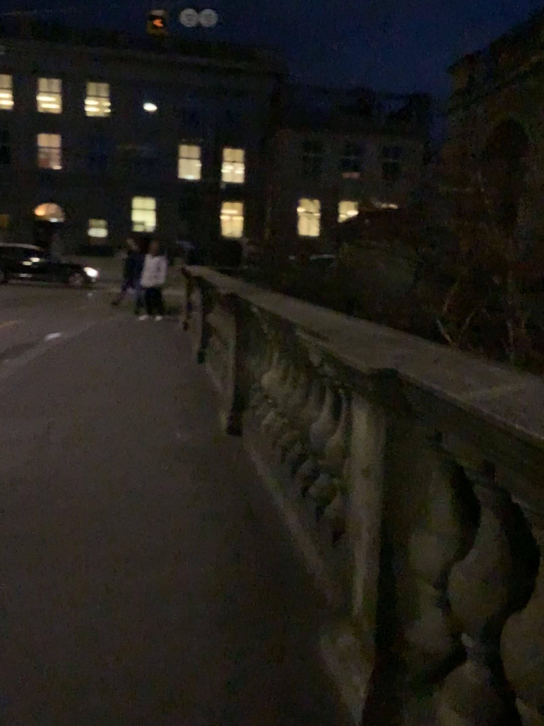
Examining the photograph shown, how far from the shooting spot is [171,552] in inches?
115

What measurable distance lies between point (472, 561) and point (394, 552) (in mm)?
338

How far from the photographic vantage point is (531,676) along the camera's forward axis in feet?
4.28

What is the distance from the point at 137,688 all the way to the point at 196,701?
0.19 metres

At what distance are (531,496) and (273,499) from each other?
228 centimetres

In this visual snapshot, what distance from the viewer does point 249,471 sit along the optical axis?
4.04 meters

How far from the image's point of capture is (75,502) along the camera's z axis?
137 inches

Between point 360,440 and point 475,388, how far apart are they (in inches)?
21.5

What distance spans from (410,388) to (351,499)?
45 cm

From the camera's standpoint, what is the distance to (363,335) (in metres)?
2.08

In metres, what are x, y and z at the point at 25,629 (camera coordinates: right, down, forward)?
(-0.85, 0.92, 2.32)

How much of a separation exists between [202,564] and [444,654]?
129cm

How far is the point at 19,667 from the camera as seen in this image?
6.96ft

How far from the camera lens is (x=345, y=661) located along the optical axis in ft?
6.74

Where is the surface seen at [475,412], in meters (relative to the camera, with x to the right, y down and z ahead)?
(0.39, 0.09, 1.26)

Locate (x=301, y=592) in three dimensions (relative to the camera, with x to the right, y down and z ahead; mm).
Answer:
(116, 891, 2597)

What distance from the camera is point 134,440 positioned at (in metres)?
4.60

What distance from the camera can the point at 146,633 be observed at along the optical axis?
2.31 metres
